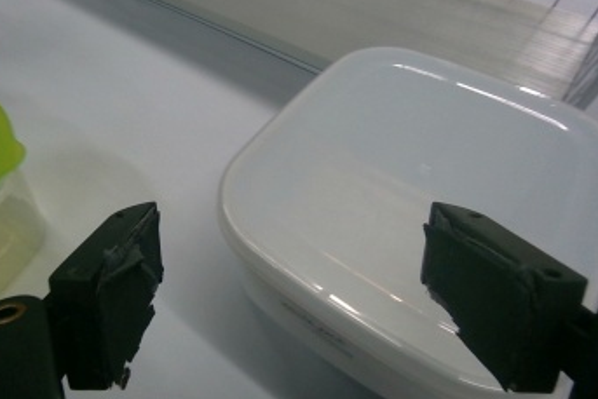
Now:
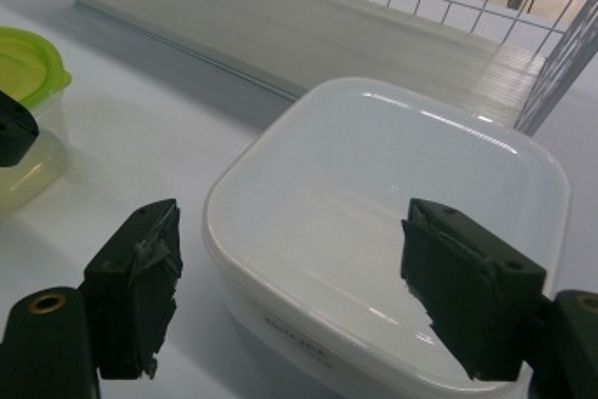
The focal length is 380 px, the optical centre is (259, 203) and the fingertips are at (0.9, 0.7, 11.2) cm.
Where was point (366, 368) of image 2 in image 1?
[388, 361]
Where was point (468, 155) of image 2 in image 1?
[508, 132]
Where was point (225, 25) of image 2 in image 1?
out of view
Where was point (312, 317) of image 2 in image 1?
[332, 306]
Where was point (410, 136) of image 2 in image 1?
[444, 111]
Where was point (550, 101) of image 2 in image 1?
out of view
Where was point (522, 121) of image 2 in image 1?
[572, 93]
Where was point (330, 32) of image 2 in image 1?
out of view
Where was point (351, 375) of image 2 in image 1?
[371, 365]
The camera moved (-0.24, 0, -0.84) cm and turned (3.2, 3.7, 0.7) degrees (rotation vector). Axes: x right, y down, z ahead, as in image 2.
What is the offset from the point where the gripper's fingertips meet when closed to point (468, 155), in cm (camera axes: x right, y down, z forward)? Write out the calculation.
Same point in image 1: (508, 132)
Lens distortion: small
Corrected for the turn = (508, 132) rotated by (-3.2, -3.7, -0.7) degrees = (472, 153)
Shift in x = 472 - 468 = 4 px, too small to triangulate
Estimated depth ≈ 21.7 cm
Right of the camera = (x - centre x) × depth / focal length = (468 - 259) × 21.7 / 380 = 11.9 cm
Down from the camera = (y - centre y) × depth / focal length = (155 - 203) × 21.7 / 380 = -2.7 cm
From the fingertips = (right, down, depth) - fingertips = (11.9, -2.7, 21.7) - (0.9, 0.7, 11.2) = (11.0, -3.4, 10.5) cm
Between the fingers? no
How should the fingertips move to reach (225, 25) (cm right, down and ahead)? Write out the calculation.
Same point in image 1: out of view, so can't triangulate
Estimated depth ≈ 31.5 cm
Right of the camera = (x - centre x) × depth / focal length = (225 - 259) × 31.5 / 380 = -2.8 cm
Down from the camera = (y - centre y) × depth / focal length = (25 - 203) × 31.5 / 380 = -14.8 cm
From the fingertips = (right, down, depth) - fingertips = (-2.8, -14.8, 31.5) - (0.9, 0.7, 11.2) = (-3.7, -15.5, 20.3) cm
Between the fingers? no
